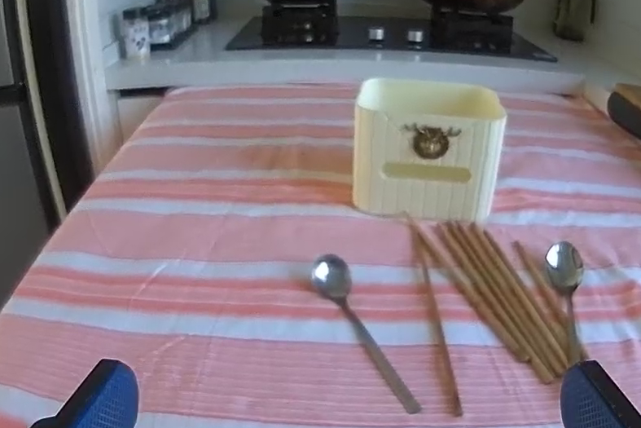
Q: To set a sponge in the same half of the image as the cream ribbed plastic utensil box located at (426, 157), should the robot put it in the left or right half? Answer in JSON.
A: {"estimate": "right"}
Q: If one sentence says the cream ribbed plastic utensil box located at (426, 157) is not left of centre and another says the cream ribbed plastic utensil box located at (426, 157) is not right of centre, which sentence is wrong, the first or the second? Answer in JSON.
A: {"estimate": "the second"}
